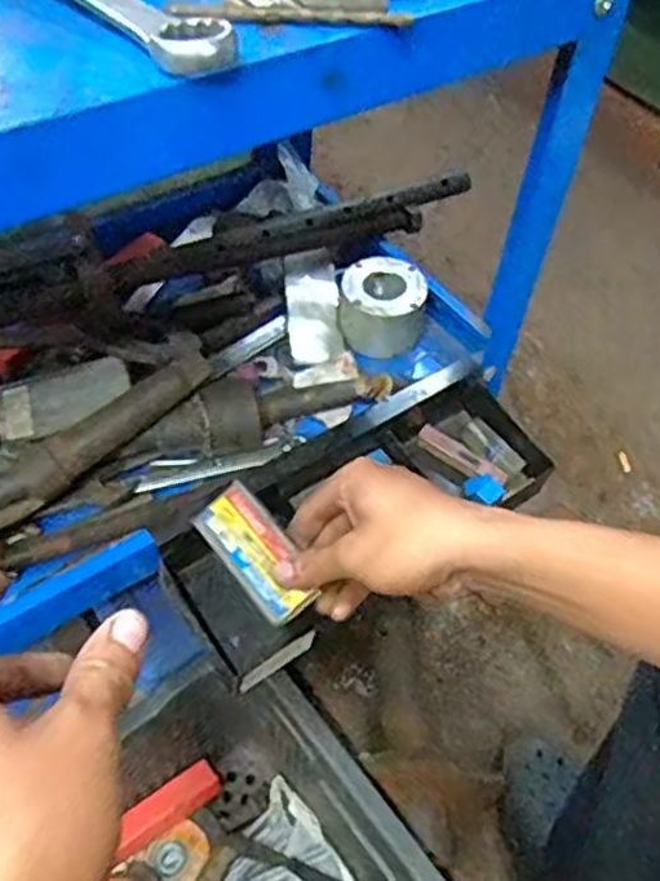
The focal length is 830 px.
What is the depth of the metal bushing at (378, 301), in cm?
74.0
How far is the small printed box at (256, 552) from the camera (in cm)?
50.0
